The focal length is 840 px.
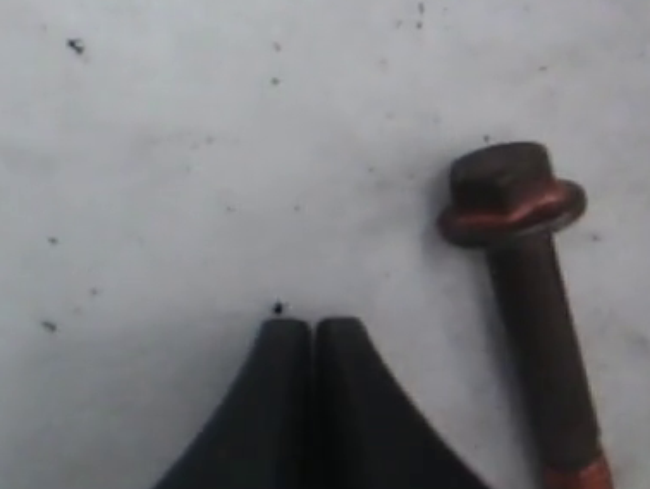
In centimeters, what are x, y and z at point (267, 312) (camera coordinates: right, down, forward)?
(-0.8, 1.0, 12.5)

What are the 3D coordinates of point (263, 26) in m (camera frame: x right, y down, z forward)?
(-0.009, -0.031, 0.116)

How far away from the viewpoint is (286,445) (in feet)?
0.286

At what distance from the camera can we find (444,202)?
0.416ft

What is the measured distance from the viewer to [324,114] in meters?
0.121

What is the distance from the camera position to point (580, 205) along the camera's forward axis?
119 millimetres

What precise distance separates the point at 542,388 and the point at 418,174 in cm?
3.5

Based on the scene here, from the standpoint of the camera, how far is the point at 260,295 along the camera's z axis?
0.124 metres

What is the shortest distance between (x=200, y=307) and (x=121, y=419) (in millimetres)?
19

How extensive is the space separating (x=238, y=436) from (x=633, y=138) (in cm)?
8.0

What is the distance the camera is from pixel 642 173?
132 millimetres

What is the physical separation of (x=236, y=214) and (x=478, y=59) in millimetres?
43

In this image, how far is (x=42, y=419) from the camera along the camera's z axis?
0.398 ft

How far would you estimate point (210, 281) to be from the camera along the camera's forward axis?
0.122 meters

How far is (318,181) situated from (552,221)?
3.3 centimetres

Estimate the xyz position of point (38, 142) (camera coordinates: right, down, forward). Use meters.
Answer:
(-0.039, -0.014, 0.114)

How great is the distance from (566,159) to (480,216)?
0.022 metres

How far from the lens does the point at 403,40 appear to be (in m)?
0.121
